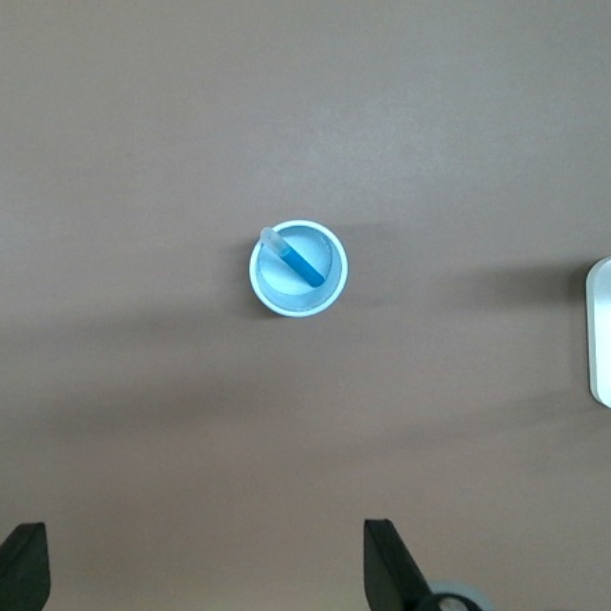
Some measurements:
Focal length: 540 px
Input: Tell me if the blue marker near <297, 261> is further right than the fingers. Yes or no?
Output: Yes
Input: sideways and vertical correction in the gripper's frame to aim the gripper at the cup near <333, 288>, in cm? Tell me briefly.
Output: Go 10.1 centimeters to the right and 6.3 centimeters up.
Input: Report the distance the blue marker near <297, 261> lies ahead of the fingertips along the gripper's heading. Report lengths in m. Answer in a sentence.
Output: Moving straight along its axis, the tool tip reaches the level of the blue marker near <297, 261> after 0.409 meters.
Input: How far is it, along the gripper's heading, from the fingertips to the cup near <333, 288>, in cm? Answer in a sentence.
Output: Moving straight along its axis, the tool tip reaches the level of the cup near <333, 288> after 35.4 centimeters.
